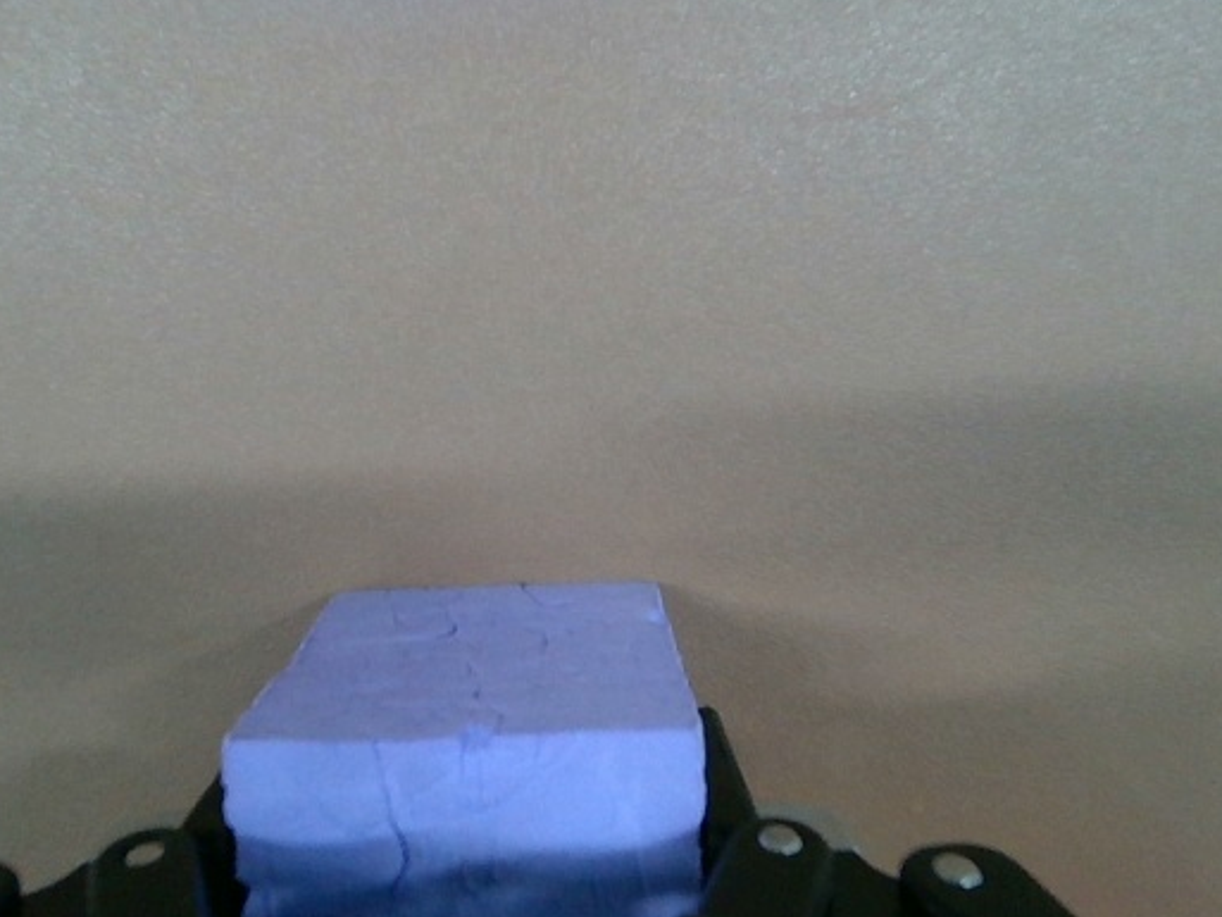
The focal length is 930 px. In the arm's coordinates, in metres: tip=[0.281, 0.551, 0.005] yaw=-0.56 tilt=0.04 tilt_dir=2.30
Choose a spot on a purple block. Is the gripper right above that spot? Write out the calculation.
Purple block: at (463, 782)
Where the gripper would land: (490, 741)
Offset right in the image ≈ 0.001 m
Offset up in the image ≈ 0.019 m (measured in the arm's xy plane; from this camera angle, the point appears below the landing spot)
Image right, in the arm's axes = (cos(yaw), sin(yaw)) = (cos(-0.56), sin(-0.56)) = (0.847, -0.531)
Image up, in the arm's axes = (-sin(yaw), cos(yaw)) = (0.531, 0.847)
Move = offset right * image right + offset up * image up = 0.001 * (0.847, -0.531) + 0.019 * (0.531, 0.847) = (0.011, 0.016) m
Target = tip + move = (0.281, 0.551) + (0.011, 0.016) = (0.292, 0.567) m
Length of the move = sqrt(0.011^2 + 0.016^2) = 0.019 m
Lined up (within 0.02 m)? 0.019 < 0.02, so yes
